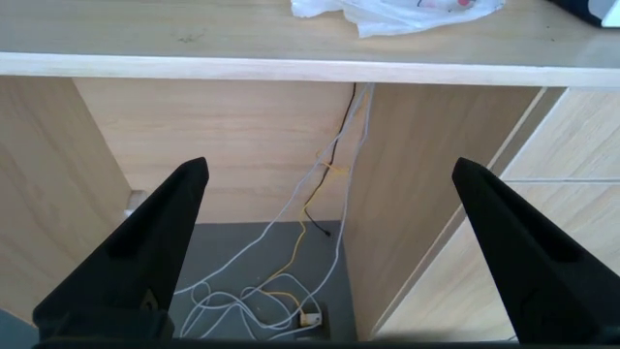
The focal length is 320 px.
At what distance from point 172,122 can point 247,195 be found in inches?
14.20

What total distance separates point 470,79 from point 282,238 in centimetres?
97.0

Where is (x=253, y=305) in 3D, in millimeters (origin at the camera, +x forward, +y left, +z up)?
(1048, 172, -407)

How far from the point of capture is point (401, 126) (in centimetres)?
64.1

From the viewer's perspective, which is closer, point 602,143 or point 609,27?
point 609,27

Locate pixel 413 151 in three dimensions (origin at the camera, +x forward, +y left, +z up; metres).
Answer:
(0.592, -0.200, 0.056)

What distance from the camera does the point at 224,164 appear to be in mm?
999

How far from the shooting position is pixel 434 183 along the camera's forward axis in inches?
20.35

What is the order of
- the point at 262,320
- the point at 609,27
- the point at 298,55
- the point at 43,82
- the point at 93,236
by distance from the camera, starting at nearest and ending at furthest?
the point at 298,55, the point at 609,27, the point at 43,82, the point at 93,236, the point at 262,320

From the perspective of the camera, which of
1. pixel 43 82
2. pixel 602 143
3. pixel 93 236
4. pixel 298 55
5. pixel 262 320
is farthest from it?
pixel 262 320

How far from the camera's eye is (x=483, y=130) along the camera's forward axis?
0.394 metres

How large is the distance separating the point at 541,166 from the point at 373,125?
45.6 centimetres

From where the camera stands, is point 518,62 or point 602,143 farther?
point 602,143

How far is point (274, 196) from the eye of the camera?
1125mm

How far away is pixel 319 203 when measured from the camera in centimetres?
115.3

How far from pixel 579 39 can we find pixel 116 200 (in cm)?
108.2

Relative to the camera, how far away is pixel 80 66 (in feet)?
0.851

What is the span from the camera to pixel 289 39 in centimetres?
28.2

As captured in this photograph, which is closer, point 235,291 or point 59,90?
point 59,90

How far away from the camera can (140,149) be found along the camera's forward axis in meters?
0.937

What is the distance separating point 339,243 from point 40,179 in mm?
883

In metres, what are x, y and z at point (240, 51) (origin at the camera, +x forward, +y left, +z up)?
(0.268, 0.055, 0.110)

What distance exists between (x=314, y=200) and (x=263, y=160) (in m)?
0.257
